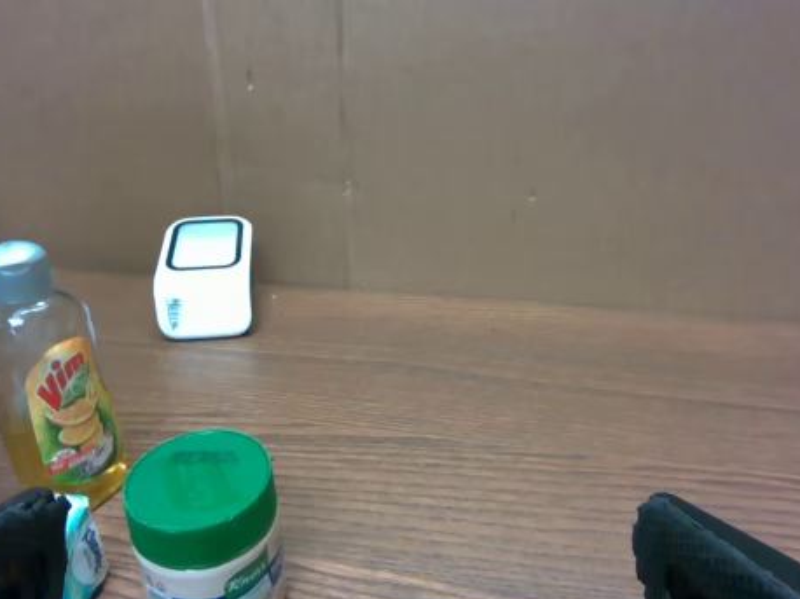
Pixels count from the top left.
To make more packing room between the gripper and the jar, which direction should the jar be pushed, as seen from the camera, left or right? Answer in JSON. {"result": "left"}
One person says the jar is left of the bottle at x=49, y=399 in the camera view; another says right. Which word did the correct person use: right or left? Answer in JSON. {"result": "right"}
Gust hitting the bottle at x=49, y=399 on its outward-facing side: would it move left or right in the photo? Answer in JSON. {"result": "right"}
Suppose the wrist-camera picture is spun 180 degrees. Of the jar or the bottle at x=49, y=399, which ends up closer to the image's bottom? Answer in JSON. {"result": "the bottle"}
